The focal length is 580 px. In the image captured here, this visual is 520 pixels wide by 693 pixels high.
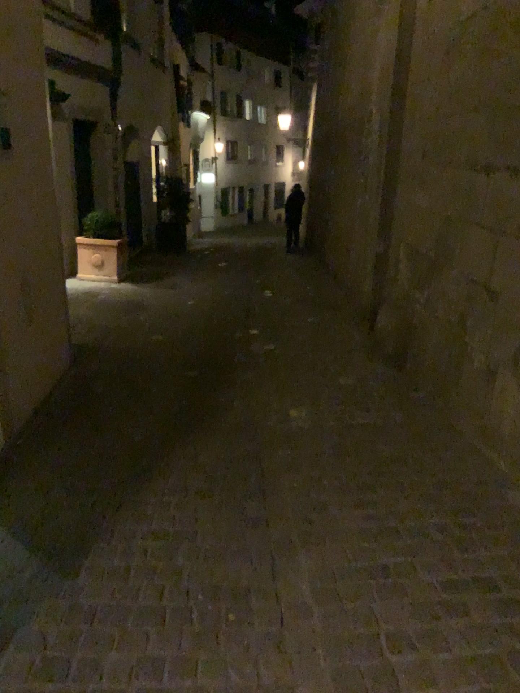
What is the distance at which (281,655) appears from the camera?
5.82 feet

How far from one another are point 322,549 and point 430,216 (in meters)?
2.52

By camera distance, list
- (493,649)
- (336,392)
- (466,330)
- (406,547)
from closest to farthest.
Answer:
(493,649)
(406,547)
(466,330)
(336,392)

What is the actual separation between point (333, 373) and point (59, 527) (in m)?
2.43

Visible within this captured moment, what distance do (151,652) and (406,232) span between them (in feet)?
11.3

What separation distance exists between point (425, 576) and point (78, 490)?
4.93 ft

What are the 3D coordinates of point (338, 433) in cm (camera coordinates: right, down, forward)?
(45, 54, 329)

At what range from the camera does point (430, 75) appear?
4.02m

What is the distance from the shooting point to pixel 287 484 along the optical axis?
2.73 m

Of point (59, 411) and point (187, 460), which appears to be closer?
point (187, 460)

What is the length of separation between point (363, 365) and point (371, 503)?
6.43ft

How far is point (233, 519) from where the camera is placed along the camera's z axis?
8.01 feet

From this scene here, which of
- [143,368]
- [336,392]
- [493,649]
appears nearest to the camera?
[493,649]

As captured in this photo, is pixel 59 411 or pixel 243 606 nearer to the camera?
pixel 243 606

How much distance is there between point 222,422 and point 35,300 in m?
1.27

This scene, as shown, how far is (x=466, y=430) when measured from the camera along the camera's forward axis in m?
3.20

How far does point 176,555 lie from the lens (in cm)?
220

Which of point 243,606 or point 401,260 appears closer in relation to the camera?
point 243,606

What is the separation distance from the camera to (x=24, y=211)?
3.09 meters

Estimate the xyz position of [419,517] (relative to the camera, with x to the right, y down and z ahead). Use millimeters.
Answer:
(684, 758, 2463)

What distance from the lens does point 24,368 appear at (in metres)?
3.09

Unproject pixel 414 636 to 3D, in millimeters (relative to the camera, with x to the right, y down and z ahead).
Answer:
(495, 948, 1845)

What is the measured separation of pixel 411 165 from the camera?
4.39 metres
